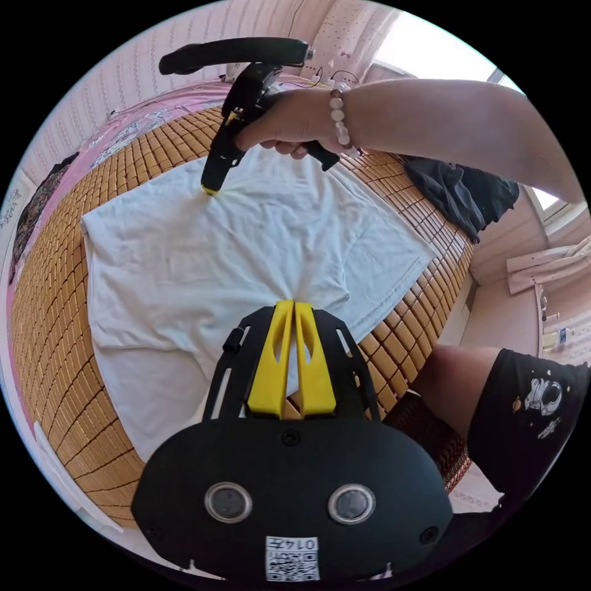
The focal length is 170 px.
Check the photo: how much farther is pixel (x=371, y=157) than pixel (x=394, y=206), in cm? Leave out the unit. Answer: 4.8
Work out how far pixel (x=394, y=206) is from the white short sleeve at (x=246, y=258). In cm, please. Leave out the unit. Answer: 32.8
Between pixel (x=177, y=279) and pixel (x=421, y=199), which is further from where the shot was taken? Answer: pixel (x=421, y=199)
Can you tell how far the white short sleeve at (x=246, y=258) is from the camera, in cm? Leave out the unit. Answer: 21.2
At what distance from the camera does pixel (x=160, y=315) appear, in cm? Leave out the unit. Answer: 17.1
Pick the farther one: pixel (x=364, y=279) or pixel (x=190, y=395). Answer: pixel (x=364, y=279)
Work out how far pixel (x=371, y=157) is from pixel (x=364, y=279). In cm, please. Leave out the unit. Answer: 40.3
